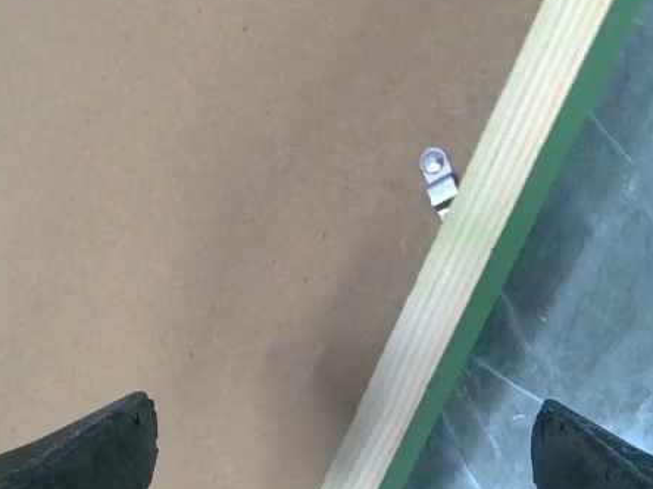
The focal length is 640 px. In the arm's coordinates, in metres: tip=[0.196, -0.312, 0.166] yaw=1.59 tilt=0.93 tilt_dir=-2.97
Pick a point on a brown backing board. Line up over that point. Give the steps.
Brown backing board: pixel (144, 223)
Going straight down, the gripper lands at: (422, 382)
Gap right in the picture ≈ -0.134 m
Gap up in the picture ≈ 0.076 m
Picture right, in the arm's axes = (cos(yaw), sin(yaw)) = (cos(1.59), sin(1.59)) = (-0.019, 1.000)
Picture up, in the arm's axes = (-sin(yaw), cos(yaw)) = (-1.000, -0.019)
Move = gap right * picture right + gap up * picture up = -0.134 * (-0.019, 1.000) + 0.076 * (-1.000, -0.019) = (-0.073, -0.135) m
Target = tip + move = (0.196, -0.312) + (-0.073, -0.135) = (0.123, -0.447) m
Length of the move = sqrt((-0.073)^2 + (-0.135)^2) = 0.153 m
Lined up already (within 0.02 m)? 0.153 >= 0.02, so no
